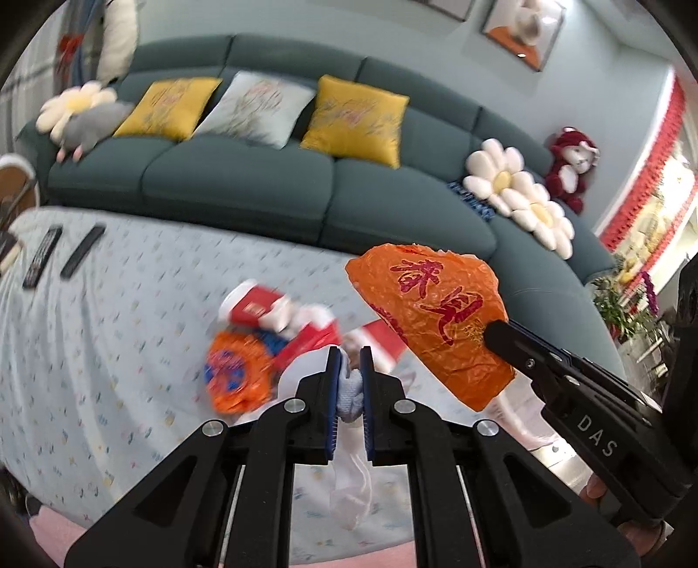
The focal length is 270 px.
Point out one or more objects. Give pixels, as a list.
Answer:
- flowered tablecloth [109,350]
- white plastic bag [347,390]

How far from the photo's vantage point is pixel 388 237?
91.6 centimetres

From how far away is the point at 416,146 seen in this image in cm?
122.0

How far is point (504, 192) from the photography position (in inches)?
49.74

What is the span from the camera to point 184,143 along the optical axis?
2.742 feet

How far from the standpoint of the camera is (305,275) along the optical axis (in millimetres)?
489

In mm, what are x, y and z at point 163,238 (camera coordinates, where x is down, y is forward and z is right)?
(-89, 436, -371)

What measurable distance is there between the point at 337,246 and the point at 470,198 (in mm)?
675

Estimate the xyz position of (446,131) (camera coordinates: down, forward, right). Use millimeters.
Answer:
(-835, 1240, 533)

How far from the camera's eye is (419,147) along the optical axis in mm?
1227

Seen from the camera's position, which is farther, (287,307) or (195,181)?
(195,181)

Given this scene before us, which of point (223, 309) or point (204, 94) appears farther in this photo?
point (204, 94)

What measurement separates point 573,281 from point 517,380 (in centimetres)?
87.4

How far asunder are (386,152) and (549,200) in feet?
4.135

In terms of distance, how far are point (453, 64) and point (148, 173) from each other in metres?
1.633

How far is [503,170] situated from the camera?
1270mm

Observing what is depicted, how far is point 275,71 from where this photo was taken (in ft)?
3.287

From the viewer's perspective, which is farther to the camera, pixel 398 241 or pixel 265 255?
pixel 398 241
